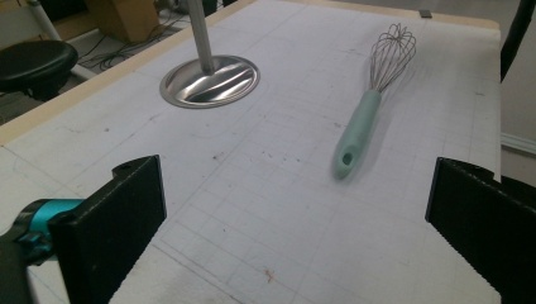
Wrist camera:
[request] For the handle near (352, 142) and the whisk near (393, 48), which is farther from the camera?
[reply] the whisk
[request] The handle near (352, 142) width, in inches?
[reply] 0.9 inches
[request] how far is the handle near (352, 142) from the whisk near (393, 48) in real life
Give it in inches.
[reply] 10.8 inches
